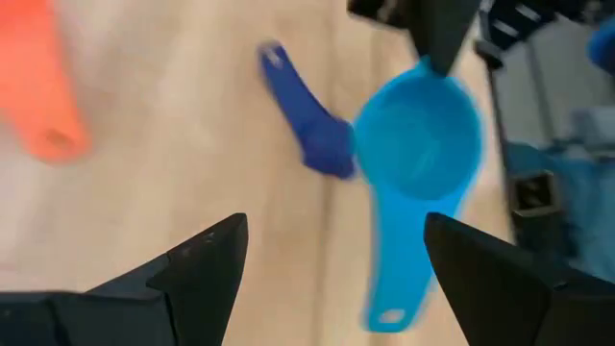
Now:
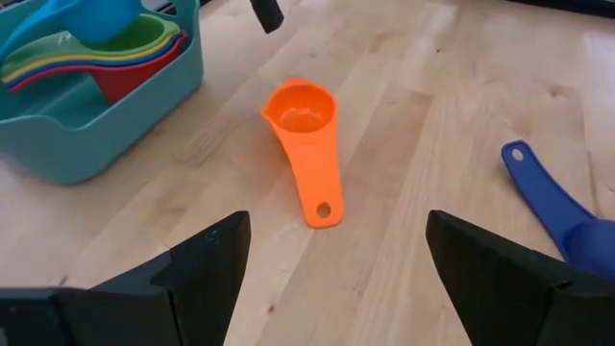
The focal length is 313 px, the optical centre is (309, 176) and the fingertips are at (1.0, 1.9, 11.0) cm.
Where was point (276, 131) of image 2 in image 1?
out of view
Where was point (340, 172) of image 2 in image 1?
[73, 86]
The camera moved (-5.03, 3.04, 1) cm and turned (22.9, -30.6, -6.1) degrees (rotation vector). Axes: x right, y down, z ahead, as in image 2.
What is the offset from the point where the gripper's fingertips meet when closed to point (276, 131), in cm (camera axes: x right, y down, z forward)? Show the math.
In image 1: out of view, so can't triangulate
Depth by eye ≈ 24.8 cm
Right of the camera = (x - centre x) · depth / focal length = (276 - 309) · 24.8 / 313 = -2.6 cm
Down from the camera = (y - centre y) · depth / focal length = (131 - 176) · 24.8 / 313 = -3.6 cm
Offset = (right, down, depth) - fingertips = (-2.6, -3.6, 24.8) - (1.0, 1.9, 11.0) = (-3.6, -5.5, 13.8) cm
Is that point where the fingertips would close? no
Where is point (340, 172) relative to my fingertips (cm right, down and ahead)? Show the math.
In image 1: (73, 86)
Lens distortion: small
Without the rotation = (73, 86) rotated by (-22.9, 30.6, 6.1) degrees = (281, 210)
Parallax in x = 281 - 340 = -59 px
Pixels from centre = 281 - 309 = -28 px
Depth = (focal length · move right - pixels from centre · move ahead) / parallax = (313 · (-5.03) - (-28) · 1) / (-59) = (-1574.39 - (-28)) / (-59) = -1546.39 / (-59) = 26.2 cm
Right of the camera = (x - centre x) · depth / focal length = (340 - 309) · 26.2 / 313 = 2.6 cm
Down from the camera = (y - centre y) · depth / focal length = (172 - 176) · 26.2 / 313 = -0.3 cm
Offset = (right, down, depth) - fingertips = (2.6, -0.3, 26.2) - (1.0, 1.9, 11.0) = (1.6, -2.2, 15.2) cm
Is that point where the fingertips would close? no
